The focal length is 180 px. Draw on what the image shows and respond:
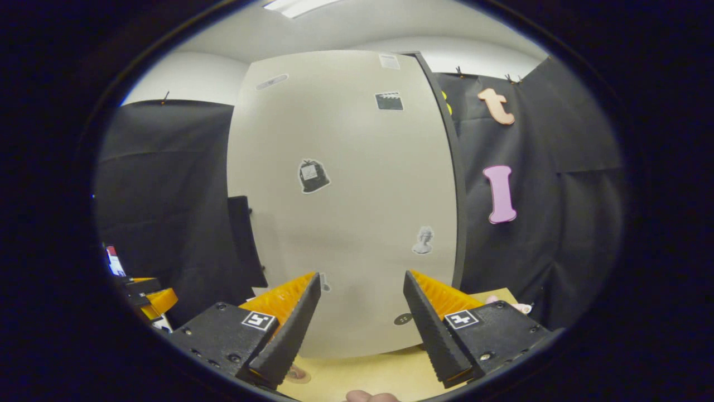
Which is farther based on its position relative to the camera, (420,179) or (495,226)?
(495,226)

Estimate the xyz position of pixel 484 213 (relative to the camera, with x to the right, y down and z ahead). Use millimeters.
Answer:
(571, 40, 650)

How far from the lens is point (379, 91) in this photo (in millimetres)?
260

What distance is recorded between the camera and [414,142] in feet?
0.849

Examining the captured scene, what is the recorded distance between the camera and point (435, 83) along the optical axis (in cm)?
23.3

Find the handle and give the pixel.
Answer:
(245, 240)

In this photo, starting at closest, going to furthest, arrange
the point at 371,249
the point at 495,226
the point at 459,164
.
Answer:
the point at 459,164, the point at 371,249, the point at 495,226

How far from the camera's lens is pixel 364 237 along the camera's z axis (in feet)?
0.949

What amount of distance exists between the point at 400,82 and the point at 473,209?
67.1cm

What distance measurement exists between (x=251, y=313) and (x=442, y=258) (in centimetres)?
28.1

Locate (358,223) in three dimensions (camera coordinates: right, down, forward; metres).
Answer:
(0.003, 0.034, 0.288)

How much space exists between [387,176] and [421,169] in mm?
55

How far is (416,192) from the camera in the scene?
0.873ft

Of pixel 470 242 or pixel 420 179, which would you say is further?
pixel 470 242

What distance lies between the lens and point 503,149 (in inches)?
23.62

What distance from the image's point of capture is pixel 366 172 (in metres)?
0.278

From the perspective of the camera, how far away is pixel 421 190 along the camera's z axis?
264mm

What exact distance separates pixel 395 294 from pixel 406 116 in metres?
0.360
